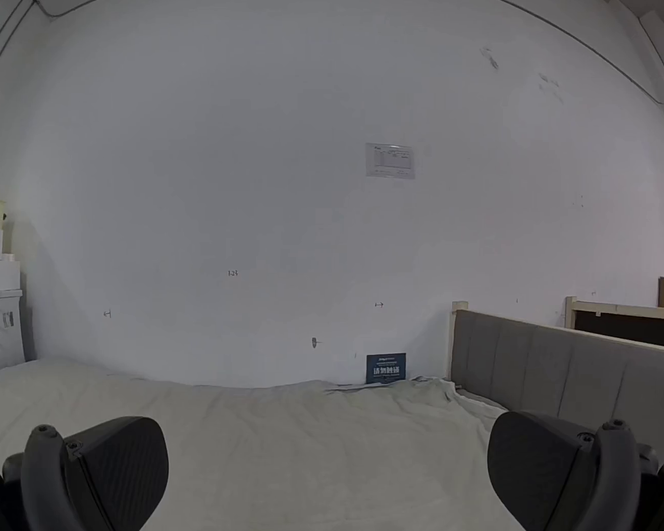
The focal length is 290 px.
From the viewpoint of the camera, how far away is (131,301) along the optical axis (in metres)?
1.092

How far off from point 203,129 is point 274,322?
92.7 cm

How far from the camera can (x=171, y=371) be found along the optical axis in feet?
3.579

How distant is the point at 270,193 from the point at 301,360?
2.331 ft

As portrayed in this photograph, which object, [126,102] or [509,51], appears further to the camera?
[509,51]

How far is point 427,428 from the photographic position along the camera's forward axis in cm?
69.7

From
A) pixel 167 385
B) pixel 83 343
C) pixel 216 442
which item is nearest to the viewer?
pixel 216 442

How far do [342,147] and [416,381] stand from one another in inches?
41.35

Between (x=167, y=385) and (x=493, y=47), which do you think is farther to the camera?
(x=493, y=47)

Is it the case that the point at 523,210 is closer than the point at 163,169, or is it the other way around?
the point at 163,169

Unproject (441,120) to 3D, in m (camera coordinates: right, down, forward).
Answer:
(0.544, -0.729, 1.273)

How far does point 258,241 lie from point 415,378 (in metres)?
0.882

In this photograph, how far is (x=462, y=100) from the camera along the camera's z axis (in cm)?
129.4

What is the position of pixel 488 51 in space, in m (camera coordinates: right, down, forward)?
(1.000, -1.382, 1.346)

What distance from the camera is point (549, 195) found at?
1.326m

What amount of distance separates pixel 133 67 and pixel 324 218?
4.620ft

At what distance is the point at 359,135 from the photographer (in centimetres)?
122.5

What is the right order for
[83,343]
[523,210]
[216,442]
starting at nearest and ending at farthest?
[216,442], [83,343], [523,210]

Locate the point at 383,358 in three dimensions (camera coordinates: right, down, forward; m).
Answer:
(0.222, 0.400, 1.191)

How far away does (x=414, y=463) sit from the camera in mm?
544

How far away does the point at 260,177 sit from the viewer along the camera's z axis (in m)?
1.173

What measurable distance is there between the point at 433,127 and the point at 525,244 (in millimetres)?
757

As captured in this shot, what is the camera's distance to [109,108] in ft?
3.590
